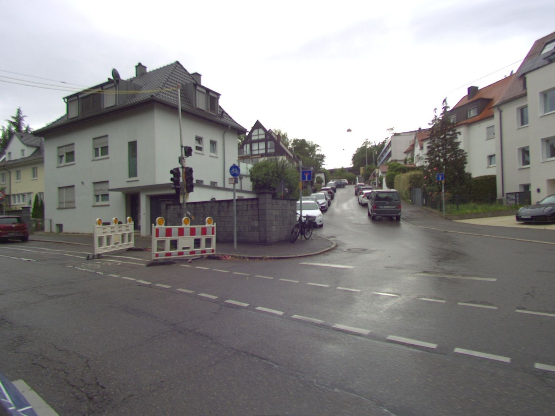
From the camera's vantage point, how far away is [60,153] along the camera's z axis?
989 inches

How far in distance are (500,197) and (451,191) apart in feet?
15.6

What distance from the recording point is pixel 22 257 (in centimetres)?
1228

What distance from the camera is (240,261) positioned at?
10.1m

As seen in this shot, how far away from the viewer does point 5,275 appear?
837 centimetres

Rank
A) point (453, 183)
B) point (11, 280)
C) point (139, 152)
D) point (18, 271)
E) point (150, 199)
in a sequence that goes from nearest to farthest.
point (11, 280) < point (18, 271) < point (150, 199) < point (139, 152) < point (453, 183)

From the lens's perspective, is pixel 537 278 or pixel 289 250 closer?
pixel 537 278

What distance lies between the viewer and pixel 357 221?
74.7ft

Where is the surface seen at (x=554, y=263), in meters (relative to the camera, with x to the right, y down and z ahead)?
(6.33, 1.23, 8.03)

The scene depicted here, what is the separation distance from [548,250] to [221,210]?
10787 mm

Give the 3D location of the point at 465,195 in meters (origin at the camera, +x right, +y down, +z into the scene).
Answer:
(13.95, -0.93, 25.96)

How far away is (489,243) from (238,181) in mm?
18479

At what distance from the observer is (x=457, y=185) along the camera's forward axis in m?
26.2

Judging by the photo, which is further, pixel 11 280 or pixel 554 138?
pixel 554 138

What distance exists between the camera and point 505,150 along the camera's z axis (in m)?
27.6

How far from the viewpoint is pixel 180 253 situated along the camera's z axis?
33.5ft

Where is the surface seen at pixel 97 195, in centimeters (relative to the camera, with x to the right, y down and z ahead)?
(-1196, -79, 2277)

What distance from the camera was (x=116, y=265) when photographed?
9.56 metres

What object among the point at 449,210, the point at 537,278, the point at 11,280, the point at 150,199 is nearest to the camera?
the point at 537,278

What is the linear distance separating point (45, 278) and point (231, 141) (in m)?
19.5

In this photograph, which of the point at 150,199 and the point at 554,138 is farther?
the point at 554,138

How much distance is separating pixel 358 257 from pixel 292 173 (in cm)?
1651

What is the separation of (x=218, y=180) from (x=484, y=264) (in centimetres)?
1914
